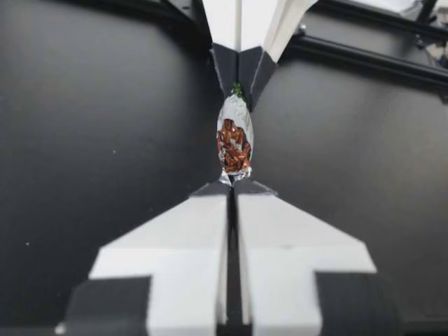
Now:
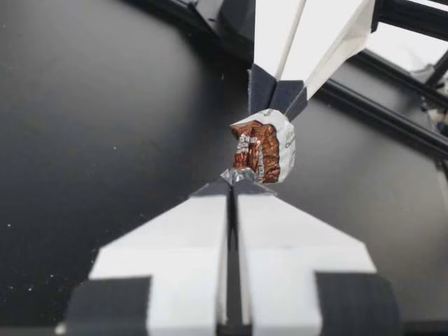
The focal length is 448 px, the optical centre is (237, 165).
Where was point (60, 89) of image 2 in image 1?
[52, 109]
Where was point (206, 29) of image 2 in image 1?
[183, 18]
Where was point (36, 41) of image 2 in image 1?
[20, 69]
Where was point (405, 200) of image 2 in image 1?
[414, 141]
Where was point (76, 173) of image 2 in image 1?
[82, 185]
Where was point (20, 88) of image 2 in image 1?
[14, 117]
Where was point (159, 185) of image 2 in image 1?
[164, 179]
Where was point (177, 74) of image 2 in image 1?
[162, 69]
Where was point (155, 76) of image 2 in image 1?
[141, 76]
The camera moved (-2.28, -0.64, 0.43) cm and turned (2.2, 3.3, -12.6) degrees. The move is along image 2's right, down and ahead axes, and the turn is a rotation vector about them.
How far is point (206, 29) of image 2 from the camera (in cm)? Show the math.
In image 1: (183, 18)
Lens distortion: small
Without the rotation = (183, 18) rotated by (-2.2, -3.3, 12.6) degrees = (189, 25)
Disparity in x = 189 - 206 = -17 px
Pixels from centre = 189 - 237 = -48 px
Depth = (focal length · move right - pixels from centre · move ahead) / disparity = (448 · (-2.28) - (-48) · 0.43) / (-17) = (-1021.44 - (-20.64)) / (-17) = -1000.8 / (-17) = 58.9 cm
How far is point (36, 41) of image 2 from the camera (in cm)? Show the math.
In image 1: (20, 69)
Lens distortion: small
Without the rotation = (20, 69) rotated by (-2.2, -3.3, 12.6) degrees = (15, 36)
Disparity in x = 15 - 36 = -21 px
Pixels from centre = 15 - 237 = -222 px
Depth = (focal length · move right - pixels from centre · move ahead) / disparity = (448 · (-2.28) - (-222) · 0.43) / (-21) = (-1021.44 - (-95.46)) / (-21) = -925.98 / (-21) = 44.1 cm
